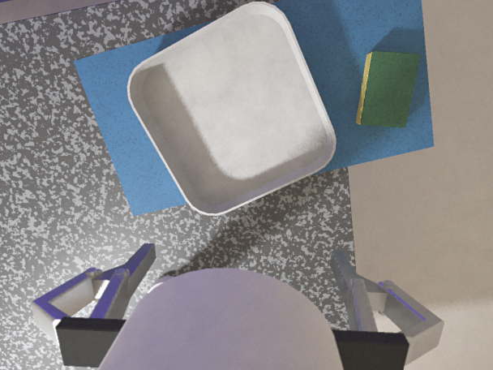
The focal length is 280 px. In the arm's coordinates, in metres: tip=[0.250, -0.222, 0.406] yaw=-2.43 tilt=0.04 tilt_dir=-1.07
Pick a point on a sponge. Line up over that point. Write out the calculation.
Sponge: pixel (387, 88)
Spot straight below the gripper: (254, 154)
Offset right in the picture ≈ 0.206 m
Offset up in the picture ≈ 0.114 m
Picture right, in the arm's axes = (cos(yaw), sin(yaw)) = (cos(-2.43), sin(-2.43)) = (-0.757, -0.653)
Picture up, in the arm's axes = (-sin(yaw), cos(yaw)) = (0.653, -0.757)
Move = offset right × picture right + offset up × picture up = 0.206 × (-0.757, -0.653) + 0.114 × (0.653, -0.757) = (-0.081, -0.221) m
Target = tip + move = (0.250, -0.222) + (-0.081, -0.221) = (0.169, -0.443) m
Distance to move = √((-0.081)² + (-0.221)²) = 0.235 m
Already lined up (within 0.02 m)? 0.235 ≥ 0.02, so no
